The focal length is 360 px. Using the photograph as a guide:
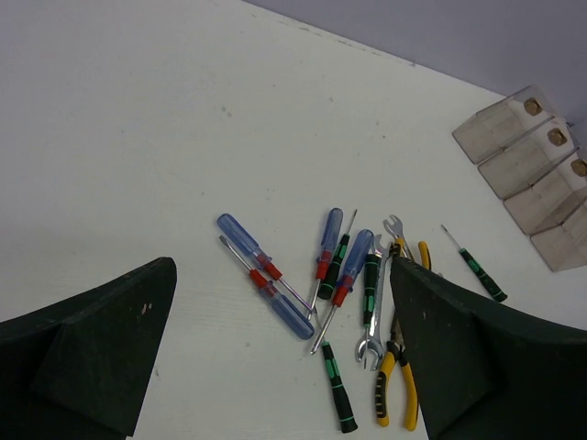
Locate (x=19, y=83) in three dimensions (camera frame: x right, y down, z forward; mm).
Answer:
(-317, -163, 407)

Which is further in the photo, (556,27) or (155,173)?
(556,27)

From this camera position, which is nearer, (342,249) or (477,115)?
(342,249)

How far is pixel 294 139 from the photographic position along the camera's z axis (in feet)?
1.714

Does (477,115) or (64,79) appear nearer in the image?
(64,79)

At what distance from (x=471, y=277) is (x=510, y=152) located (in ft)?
0.803

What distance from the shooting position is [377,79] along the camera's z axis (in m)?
0.638

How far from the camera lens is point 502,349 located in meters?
0.069

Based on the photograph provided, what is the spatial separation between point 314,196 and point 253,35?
0.287 meters

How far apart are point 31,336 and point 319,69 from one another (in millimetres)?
602

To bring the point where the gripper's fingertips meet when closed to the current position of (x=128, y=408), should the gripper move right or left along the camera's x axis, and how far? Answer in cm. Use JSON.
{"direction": "left", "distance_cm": 4.5}

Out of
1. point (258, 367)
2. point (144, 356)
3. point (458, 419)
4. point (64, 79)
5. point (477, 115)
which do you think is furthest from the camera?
point (477, 115)

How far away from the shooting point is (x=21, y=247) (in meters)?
0.353

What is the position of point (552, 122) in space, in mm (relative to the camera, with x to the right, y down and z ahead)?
(548, -219, 754)

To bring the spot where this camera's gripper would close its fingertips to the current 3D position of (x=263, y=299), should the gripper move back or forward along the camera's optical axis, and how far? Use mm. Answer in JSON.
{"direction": "forward", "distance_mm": 274}

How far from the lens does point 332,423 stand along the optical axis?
1.325ft

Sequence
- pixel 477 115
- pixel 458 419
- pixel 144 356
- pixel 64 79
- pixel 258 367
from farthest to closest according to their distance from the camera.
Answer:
pixel 477 115
pixel 64 79
pixel 258 367
pixel 144 356
pixel 458 419

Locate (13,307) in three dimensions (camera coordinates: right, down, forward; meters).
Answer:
(-0.267, 0.078, 0.334)

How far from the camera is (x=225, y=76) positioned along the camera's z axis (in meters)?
0.517

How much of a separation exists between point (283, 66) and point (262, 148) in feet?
0.539

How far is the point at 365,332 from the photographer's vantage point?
45.7 centimetres

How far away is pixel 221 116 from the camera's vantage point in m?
0.491

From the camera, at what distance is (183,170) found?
0.443 m

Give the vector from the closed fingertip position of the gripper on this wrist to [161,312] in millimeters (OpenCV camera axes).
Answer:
(-45, 17, -14)

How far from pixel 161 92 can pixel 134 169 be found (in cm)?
12.1

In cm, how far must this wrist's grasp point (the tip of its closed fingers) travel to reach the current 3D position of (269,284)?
27.4

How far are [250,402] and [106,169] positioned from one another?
1.008ft
